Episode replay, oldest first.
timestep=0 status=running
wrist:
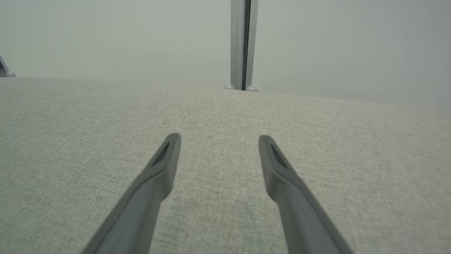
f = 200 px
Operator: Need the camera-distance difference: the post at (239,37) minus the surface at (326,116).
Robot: 0.292m
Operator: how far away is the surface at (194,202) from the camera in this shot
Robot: 0.137m
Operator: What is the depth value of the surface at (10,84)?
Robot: 0.356m
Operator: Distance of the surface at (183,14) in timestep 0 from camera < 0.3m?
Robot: nope
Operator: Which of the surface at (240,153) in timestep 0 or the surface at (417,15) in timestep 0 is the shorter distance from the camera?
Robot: the surface at (240,153) in timestep 0
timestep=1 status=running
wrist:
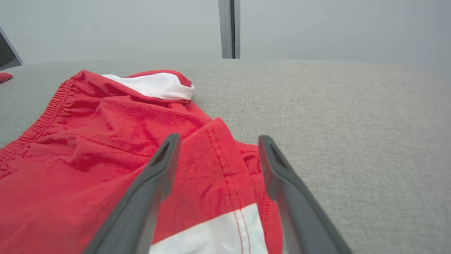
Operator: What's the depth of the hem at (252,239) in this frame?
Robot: 0.132m
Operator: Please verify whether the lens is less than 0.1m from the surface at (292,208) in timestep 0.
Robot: yep
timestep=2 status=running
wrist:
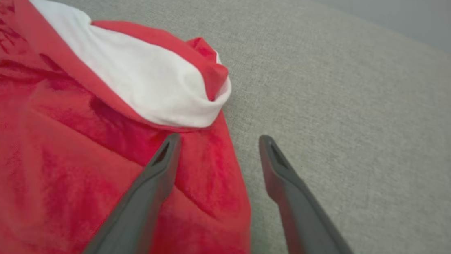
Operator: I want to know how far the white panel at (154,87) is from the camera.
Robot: 0.102m
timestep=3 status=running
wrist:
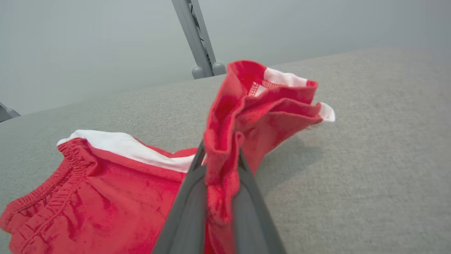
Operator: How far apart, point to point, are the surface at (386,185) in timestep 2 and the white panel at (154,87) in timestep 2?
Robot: 0.159m
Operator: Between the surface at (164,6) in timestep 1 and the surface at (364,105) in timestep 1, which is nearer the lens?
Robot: the surface at (364,105) in timestep 1
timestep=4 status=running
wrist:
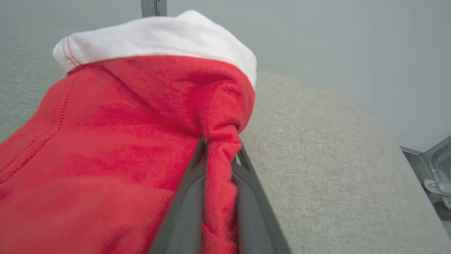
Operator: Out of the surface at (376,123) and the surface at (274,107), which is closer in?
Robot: the surface at (274,107)
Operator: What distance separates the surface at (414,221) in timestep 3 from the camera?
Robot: 0.134m
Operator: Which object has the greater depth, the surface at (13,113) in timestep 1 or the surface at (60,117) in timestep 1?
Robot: the surface at (13,113) in timestep 1
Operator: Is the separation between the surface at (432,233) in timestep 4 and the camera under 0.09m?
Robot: nope
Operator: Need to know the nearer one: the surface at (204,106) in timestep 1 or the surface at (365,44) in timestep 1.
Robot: the surface at (204,106) in timestep 1
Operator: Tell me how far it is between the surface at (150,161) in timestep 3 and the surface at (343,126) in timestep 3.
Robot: 0.193m
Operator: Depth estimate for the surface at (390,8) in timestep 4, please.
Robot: 0.423m
